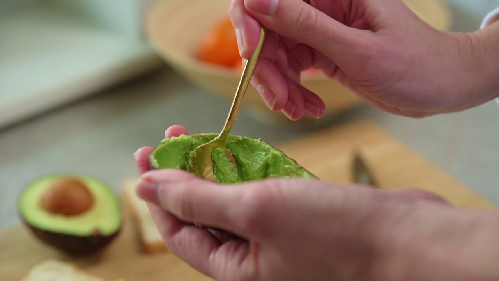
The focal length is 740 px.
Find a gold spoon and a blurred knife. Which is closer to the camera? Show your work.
Gold spoon: pixel (206, 150), depth ≈ 44.3 cm
Blurred knife: pixel (362, 172), depth ≈ 63.4 cm
Compare the depths: 44.3 < 63.4
Closer: gold spoon
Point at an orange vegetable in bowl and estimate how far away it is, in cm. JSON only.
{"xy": [220, 45], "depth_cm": 72.9}
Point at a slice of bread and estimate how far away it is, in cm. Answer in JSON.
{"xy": [142, 219], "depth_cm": 60.5}
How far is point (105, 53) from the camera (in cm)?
81.1
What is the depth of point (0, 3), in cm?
88.7
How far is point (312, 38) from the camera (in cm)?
44.9
